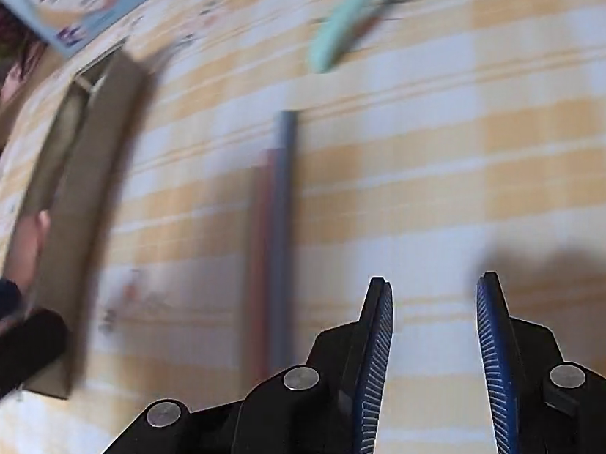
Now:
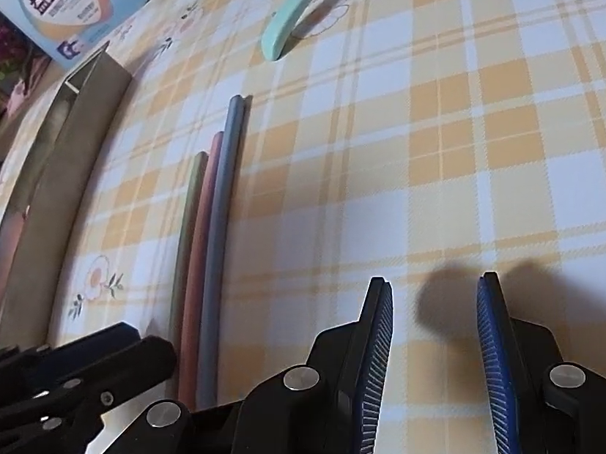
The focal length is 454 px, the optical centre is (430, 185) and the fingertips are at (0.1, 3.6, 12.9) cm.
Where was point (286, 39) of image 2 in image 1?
[335, 51]
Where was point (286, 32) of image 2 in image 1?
[335, 44]
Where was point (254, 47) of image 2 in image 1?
[296, 55]
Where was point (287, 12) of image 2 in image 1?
[336, 22]
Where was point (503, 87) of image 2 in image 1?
[565, 124]
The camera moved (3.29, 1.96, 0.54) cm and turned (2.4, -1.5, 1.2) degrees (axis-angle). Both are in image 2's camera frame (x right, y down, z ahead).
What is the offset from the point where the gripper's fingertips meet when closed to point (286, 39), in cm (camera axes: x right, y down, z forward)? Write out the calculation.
Match in image 1: (335, 51)
Lens distortion: too large to triangulate
Estimated depth ≈ 23.4 cm
Right of the camera ≈ -8.0 cm
Down from the camera ≈ -8.1 cm
From the fingertips = (right, down, depth) - fingertips = (-8.0, -8.1, 23.4) - (0.1, 3.6, 12.9) = (-8.1, -11.7, 10.5) cm
If I closed now, would that point be between the fingertips? no
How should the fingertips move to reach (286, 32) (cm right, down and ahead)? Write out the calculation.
Match in image 1: (335, 44)
Lens distortion: too large to triangulate
Estimated depth ≈ 23.2 cm
Right of the camera ≈ -8.0 cm
Down from the camera ≈ -8.5 cm
From the fingertips = (right, down, depth) - fingertips = (-8.0, -8.5, 23.2) - (0.1, 3.6, 12.9) = (-8.1, -12.1, 10.3) cm
If I closed now, would that point be between the fingertips? no
